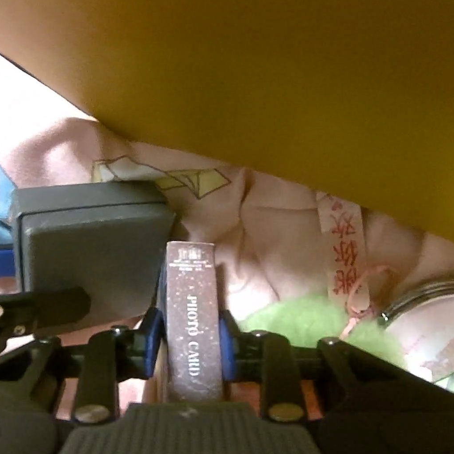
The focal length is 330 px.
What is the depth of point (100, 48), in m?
0.071
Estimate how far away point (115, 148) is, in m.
0.142
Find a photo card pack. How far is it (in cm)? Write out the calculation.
Position in the image: (193, 322)
Edges: (165, 323), (218, 319)
Size in pixels = √((218 - 165)² + (323 - 319)²) = 53 px
True size ≈ 1.9 cm
Distance = focal length · true size / size in pixels = 330 · 1.9 / 53 = 11.8 cm
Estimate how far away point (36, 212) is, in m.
0.109
